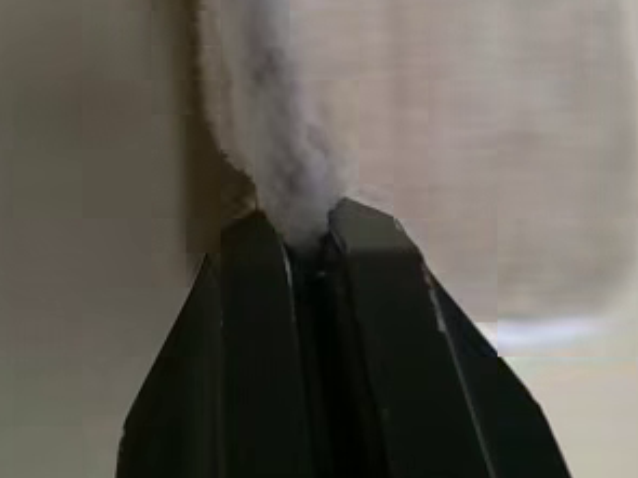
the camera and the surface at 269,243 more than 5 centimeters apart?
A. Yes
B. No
A. Yes
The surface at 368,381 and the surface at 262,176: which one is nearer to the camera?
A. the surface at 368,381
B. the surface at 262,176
A. the surface at 368,381
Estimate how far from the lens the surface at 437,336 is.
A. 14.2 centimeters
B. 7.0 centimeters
B. 7.0 centimeters
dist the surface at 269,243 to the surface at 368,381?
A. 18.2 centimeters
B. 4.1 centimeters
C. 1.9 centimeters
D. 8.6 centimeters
C. 1.9 centimeters
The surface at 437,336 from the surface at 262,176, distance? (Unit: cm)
2.6 centimeters.
